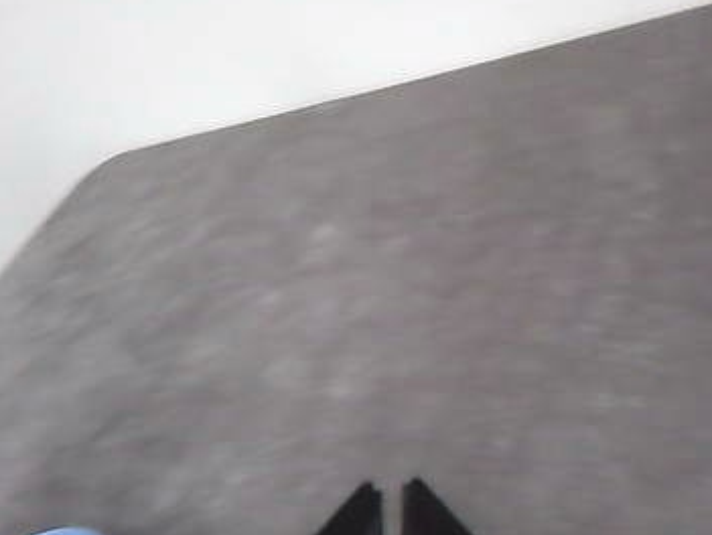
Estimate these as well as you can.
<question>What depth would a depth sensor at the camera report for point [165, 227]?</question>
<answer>Judging by eye, point [165, 227] is 33.5 inches from the camera.</answer>
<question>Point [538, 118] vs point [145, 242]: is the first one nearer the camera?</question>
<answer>Yes.</answer>
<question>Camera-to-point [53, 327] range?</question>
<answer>The distance between the lens and point [53, 327] is 31.9 inches.</answer>
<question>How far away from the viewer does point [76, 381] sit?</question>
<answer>Along the camera's viewing axis, point [76, 381] is 28.4 inches out.</answer>
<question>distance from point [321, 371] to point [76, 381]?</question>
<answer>The straight-line distance between point [321, 371] and point [76, 381] is 9.6 inches.</answer>
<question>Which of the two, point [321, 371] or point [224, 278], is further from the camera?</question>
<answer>Of point [321, 371] and point [224, 278], the more remote from the camera is point [224, 278].</answer>
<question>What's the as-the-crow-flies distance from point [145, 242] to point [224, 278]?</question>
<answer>As the crow flies, point [145, 242] to point [224, 278] is 6.0 inches.</answer>
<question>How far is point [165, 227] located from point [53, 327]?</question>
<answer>The segment joining point [165, 227] and point [53, 327] has a length of 5.2 inches.</answer>
